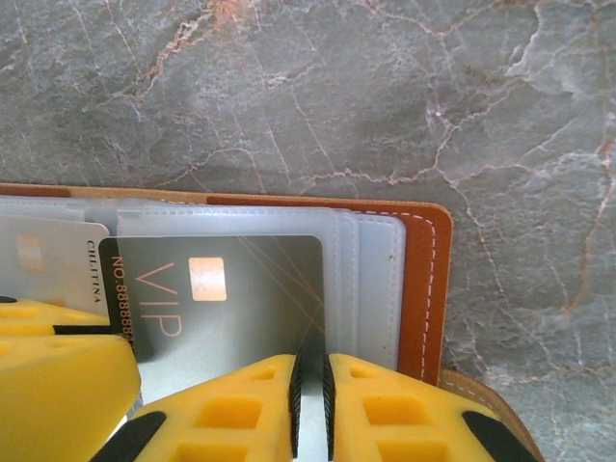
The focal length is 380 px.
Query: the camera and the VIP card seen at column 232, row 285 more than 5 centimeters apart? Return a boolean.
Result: true
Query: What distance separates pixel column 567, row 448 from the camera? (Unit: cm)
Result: 9.0
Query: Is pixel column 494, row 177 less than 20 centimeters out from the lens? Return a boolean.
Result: true
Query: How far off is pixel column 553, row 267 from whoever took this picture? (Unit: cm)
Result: 8.1
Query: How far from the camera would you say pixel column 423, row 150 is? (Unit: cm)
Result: 8.2
